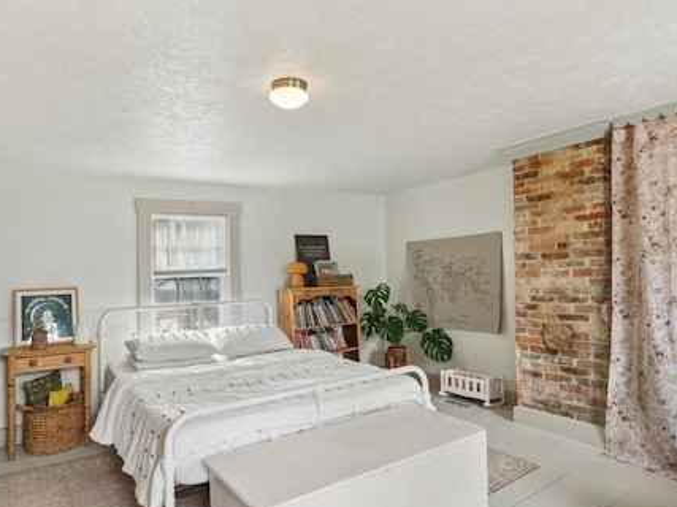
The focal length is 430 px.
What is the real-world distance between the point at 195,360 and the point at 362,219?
2.94 m

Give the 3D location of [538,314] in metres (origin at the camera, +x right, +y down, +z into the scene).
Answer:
(1.60, 0.51, 3.55)

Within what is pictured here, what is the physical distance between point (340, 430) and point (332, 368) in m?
0.98

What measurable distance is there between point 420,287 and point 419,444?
10.6 feet

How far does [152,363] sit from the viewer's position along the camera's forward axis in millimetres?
3206

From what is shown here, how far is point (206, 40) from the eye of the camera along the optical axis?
1.81 meters

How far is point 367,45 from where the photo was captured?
1.93 metres

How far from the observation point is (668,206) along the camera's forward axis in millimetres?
2844

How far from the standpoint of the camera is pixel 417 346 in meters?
5.28

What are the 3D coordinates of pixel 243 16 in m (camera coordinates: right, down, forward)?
(-0.36, -0.88, 1.67)

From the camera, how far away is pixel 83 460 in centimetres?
293

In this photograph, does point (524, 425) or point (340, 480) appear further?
point (524, 425)

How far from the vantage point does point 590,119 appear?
3101 mm

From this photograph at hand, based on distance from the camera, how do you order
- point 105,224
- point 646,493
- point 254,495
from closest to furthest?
1. point 254,495
2. point 646,493
3. point 105,224

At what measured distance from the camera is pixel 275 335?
3975 millimetres

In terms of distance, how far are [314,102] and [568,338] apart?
2551 millimetres

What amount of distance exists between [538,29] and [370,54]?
27.2 inches

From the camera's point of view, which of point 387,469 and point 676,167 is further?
point 676,167

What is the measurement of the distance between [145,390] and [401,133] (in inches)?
97.4

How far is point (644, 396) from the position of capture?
2.89 meters

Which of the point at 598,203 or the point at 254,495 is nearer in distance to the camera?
the point at 254,495

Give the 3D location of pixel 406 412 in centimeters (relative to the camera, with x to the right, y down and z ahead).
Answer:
(39, 94, 247)

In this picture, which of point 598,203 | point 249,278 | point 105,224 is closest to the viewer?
point 598,203
